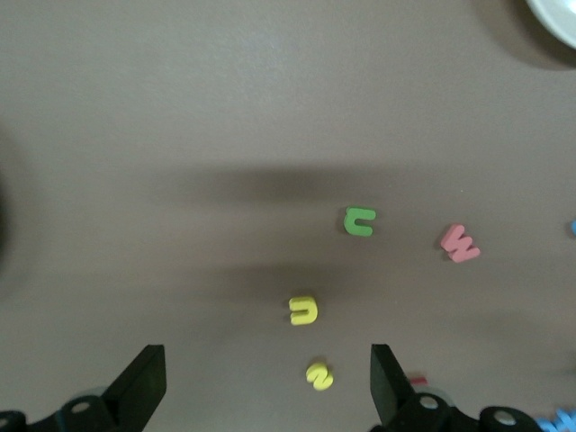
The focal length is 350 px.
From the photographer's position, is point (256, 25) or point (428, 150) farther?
point (428, 150)

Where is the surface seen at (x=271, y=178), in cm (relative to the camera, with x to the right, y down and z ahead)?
(-1.6, -3.3, 28.2)

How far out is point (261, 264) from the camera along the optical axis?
0.988ft

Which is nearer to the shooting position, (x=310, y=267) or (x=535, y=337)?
(x=310, y=267)

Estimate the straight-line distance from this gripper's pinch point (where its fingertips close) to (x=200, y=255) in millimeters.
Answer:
149

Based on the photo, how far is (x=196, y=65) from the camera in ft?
0.833

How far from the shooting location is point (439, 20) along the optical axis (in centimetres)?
25.8

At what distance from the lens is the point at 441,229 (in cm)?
30.6

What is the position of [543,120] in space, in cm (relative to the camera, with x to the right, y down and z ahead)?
(20.8, -8.2, 28.5)

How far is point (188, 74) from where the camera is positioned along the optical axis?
25.5cm

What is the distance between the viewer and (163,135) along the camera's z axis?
0.265 metres

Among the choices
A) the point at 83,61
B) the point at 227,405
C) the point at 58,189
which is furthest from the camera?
the point at 227,405

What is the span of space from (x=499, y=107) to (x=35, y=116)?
0.359 metres

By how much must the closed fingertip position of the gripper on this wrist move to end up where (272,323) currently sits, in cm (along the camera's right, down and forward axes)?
(-0.7, 3.2, 15.3)

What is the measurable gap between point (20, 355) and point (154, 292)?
13.3cm

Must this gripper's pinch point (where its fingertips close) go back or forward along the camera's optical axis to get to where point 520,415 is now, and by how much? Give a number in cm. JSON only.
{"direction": "back", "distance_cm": 7.0}

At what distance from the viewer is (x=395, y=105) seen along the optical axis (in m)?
0.273

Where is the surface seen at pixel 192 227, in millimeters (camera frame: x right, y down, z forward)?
(-81, 6, 287)

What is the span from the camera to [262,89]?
0.861 ft

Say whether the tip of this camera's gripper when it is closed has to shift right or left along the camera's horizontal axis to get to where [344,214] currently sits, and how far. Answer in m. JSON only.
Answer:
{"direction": "right", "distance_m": 0.055}

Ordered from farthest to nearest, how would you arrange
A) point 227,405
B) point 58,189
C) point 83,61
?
1. point 227,405
2. point 58,189
3. point 83,61

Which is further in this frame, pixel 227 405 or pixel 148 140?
pixel 227 405

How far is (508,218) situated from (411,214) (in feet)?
0.293

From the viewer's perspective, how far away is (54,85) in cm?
25.0

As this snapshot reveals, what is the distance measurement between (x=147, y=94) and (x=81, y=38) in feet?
0.183

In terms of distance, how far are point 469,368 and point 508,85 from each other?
0.268 metres

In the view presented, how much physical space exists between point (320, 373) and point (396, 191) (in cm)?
18.4
